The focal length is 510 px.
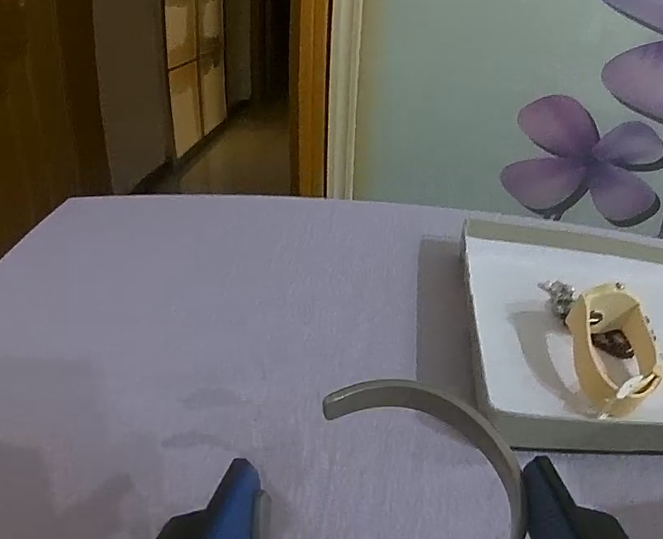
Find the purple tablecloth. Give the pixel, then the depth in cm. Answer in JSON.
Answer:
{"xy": [147, 332], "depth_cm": 29.3}

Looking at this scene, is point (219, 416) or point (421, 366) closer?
point (219, 416)

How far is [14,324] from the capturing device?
0.302 meters

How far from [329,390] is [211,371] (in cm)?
6.5

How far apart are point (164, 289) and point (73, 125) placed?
1466 mm

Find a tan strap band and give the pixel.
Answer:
[609,349]

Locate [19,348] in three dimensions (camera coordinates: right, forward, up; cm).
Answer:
(-20.5, 28.2, -4.3)

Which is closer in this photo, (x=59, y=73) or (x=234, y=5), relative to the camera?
(x=59, y=73)

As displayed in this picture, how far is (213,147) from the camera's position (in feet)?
10.067

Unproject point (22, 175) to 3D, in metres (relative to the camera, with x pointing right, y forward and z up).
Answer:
(-0.891, 1.252, 0.299)

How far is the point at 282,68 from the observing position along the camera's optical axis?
3762 mm

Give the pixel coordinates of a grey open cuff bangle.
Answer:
[435, 522]

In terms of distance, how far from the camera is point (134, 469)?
8.22 inches

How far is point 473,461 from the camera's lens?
0.690 feet

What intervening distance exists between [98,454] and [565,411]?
0.236 metres

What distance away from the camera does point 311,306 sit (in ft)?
1.028

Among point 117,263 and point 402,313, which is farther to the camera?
point 117,263

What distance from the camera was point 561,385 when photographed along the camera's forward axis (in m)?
0.249

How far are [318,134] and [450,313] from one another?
1.604 feet

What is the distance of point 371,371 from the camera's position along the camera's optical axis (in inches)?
10.33
